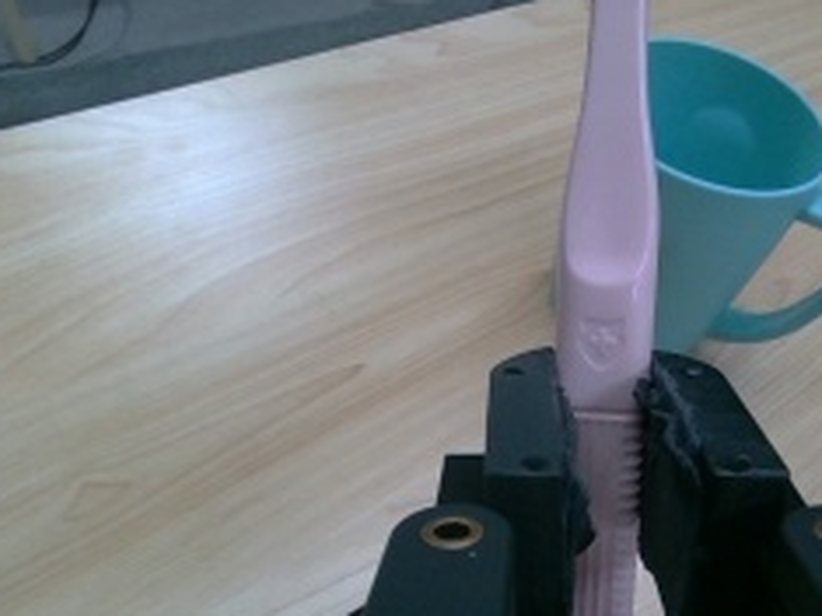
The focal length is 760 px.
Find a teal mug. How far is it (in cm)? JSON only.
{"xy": [736, 211], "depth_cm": 24.6}
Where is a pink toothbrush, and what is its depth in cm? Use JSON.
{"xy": [606, 285], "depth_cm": 9.8}
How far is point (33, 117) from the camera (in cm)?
127.7
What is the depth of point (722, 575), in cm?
8.0
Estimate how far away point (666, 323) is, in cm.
30.0
